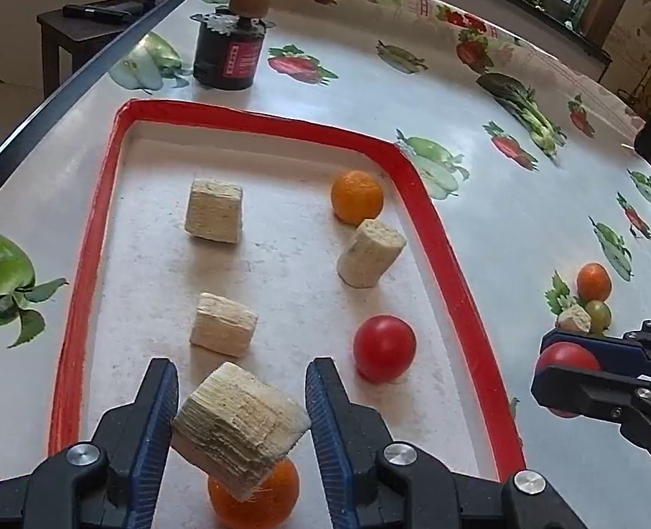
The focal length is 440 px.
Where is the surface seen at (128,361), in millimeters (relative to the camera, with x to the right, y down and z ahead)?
(-87, 44, 180)

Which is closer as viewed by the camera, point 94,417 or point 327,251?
point 94,417

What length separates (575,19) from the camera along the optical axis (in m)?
1.215

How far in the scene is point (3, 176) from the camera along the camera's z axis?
20.1 centimetres

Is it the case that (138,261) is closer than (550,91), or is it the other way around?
(138,261)

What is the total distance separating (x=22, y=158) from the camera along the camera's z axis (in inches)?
8.41

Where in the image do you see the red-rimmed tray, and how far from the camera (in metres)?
(90, 245), 0.179 metres

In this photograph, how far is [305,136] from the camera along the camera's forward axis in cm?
30.9

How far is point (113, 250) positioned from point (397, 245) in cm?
15.3

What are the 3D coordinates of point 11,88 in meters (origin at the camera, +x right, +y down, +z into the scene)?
(-1.246, -0.734, 1.365)

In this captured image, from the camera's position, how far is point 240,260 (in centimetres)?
23.9

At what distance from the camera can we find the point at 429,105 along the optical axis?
1.584 ft

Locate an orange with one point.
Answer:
(260, 499)

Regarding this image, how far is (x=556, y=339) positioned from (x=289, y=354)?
131 mm

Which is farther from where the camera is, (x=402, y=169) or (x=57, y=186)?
(x=402, y=169)

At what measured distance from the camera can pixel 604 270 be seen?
13.37 inches

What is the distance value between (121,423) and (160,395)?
16 millimetres

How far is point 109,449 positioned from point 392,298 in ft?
0.679

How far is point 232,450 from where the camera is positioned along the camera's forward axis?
10.3 centimetres
